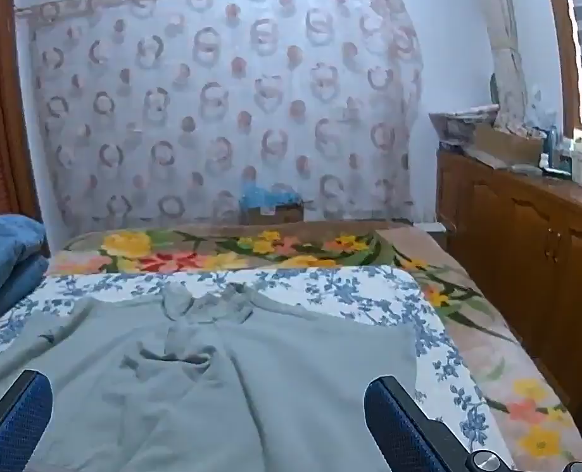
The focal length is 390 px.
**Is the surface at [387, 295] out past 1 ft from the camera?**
yes

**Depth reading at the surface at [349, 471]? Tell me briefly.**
From the lens, the surface at [349, 471] is about 0.7 ft away.

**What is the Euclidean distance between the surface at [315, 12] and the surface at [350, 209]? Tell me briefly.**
Measured in 3D, the distance from the surface at [315, 12] to the surface at [350, 209] is 3.8 ft.

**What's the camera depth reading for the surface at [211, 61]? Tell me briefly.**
The estimated depth of the surface at [211, 61] from the camera is 6.6 ft.

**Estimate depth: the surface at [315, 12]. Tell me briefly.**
The z-distance from the camera to the surface at [315, 12] is 6.4 ft.

